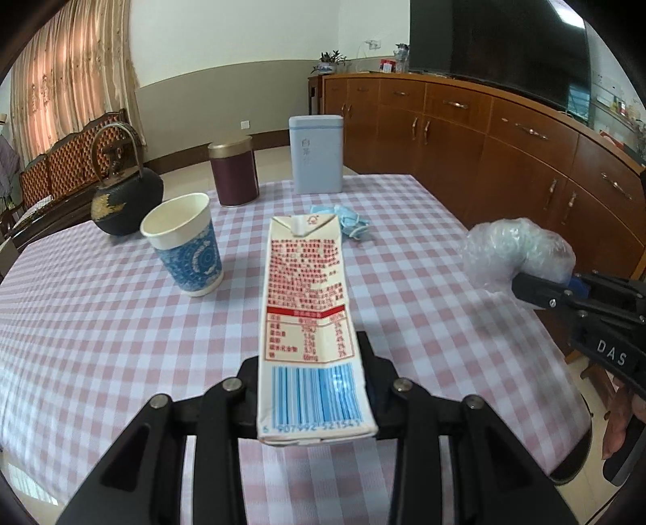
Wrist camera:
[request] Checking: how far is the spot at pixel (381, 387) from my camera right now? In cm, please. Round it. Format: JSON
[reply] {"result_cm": 8}
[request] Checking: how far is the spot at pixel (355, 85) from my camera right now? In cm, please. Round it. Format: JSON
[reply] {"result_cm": 129}
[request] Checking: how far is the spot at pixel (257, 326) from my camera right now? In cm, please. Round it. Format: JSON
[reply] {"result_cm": 20}
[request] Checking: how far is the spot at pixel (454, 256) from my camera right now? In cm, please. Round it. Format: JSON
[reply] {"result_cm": 26}
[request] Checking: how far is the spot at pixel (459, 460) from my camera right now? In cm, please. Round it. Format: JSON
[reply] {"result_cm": 5}
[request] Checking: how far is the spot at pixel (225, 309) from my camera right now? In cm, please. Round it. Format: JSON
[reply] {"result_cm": 21}
